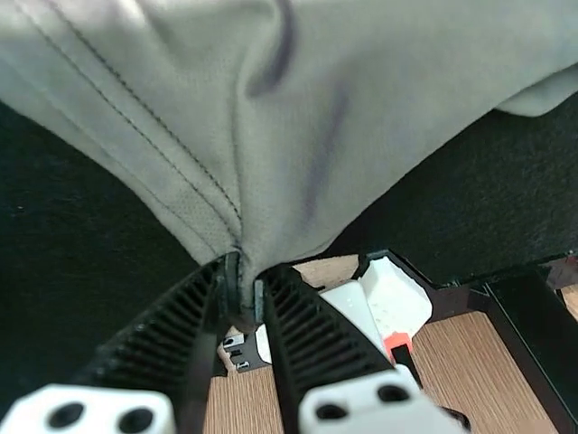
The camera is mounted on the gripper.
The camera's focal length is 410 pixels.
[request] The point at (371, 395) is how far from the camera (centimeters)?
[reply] 7.7cm
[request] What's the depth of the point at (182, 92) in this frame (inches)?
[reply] 5.0in
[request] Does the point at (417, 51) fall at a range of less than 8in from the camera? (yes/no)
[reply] yes
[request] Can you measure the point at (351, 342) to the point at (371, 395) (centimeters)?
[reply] 1.7cm
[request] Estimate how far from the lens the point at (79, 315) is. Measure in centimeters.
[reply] 22.2cm
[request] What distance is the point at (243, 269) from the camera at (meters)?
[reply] 0.132m
